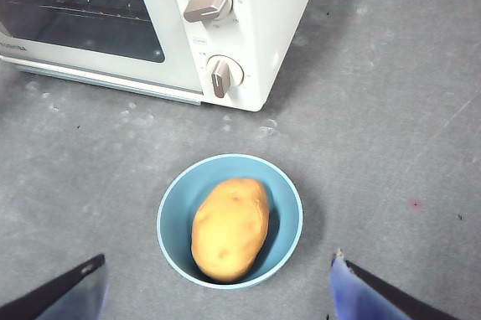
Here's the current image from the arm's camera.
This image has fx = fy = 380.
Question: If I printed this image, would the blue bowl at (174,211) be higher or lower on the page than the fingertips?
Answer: higher

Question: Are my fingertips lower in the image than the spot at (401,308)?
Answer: no

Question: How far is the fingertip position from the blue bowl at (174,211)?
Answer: approximately 8 in

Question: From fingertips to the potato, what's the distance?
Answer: approximately 7 in

